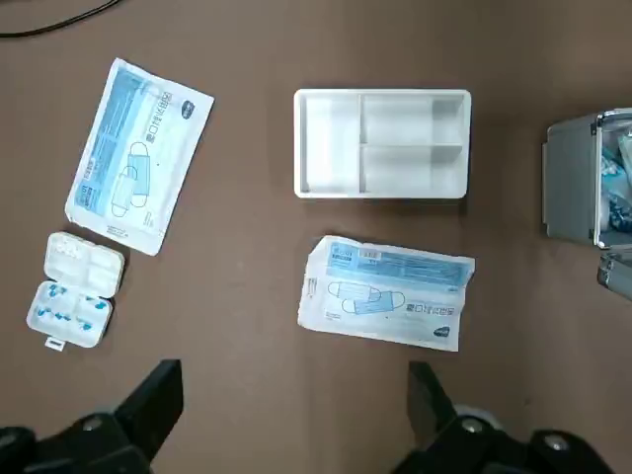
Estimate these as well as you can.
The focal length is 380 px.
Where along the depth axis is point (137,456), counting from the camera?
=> About 7.8 centimeters.
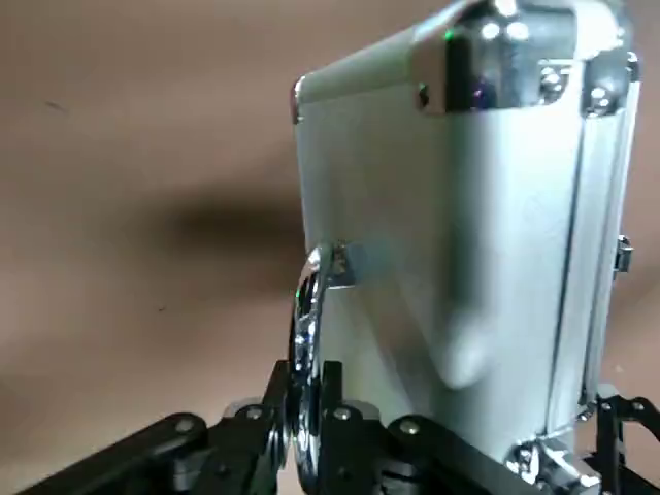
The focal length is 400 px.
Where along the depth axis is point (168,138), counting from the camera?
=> About 34.8 centimeters.
